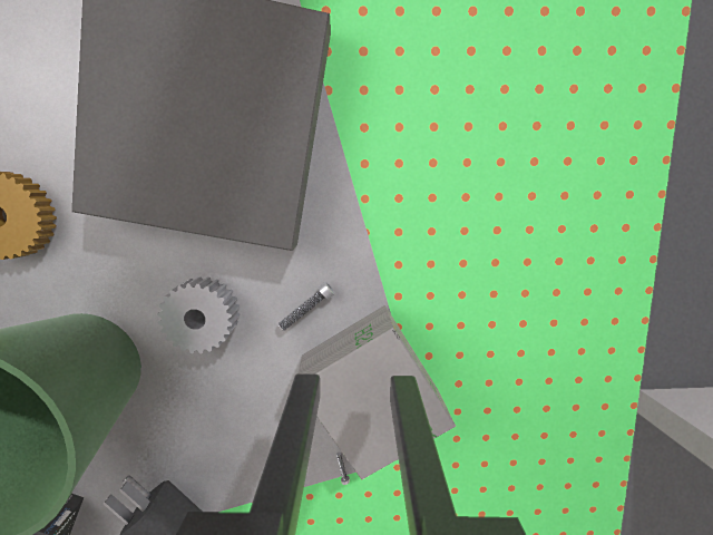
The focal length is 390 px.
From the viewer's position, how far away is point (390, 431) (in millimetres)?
200

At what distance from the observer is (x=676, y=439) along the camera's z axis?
1.048m

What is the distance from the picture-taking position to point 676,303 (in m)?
1.133

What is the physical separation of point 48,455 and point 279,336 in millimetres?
128

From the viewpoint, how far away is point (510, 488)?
25.6cm

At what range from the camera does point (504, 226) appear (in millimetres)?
223

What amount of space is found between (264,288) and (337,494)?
0.143 m

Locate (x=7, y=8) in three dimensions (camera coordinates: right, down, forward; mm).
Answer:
(-171, -127, 192)

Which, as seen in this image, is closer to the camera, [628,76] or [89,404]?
[89,404]

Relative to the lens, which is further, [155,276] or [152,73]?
[155,276]

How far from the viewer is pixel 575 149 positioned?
21.6 cm

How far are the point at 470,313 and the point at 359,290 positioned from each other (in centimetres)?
6.8

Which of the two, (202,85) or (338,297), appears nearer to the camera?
(202,85)

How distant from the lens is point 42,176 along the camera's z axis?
207 millimetres

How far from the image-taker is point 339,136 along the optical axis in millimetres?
209

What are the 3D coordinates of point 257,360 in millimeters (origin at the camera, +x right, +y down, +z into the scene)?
(-58, 55, 231)

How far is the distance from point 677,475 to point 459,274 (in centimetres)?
154.5
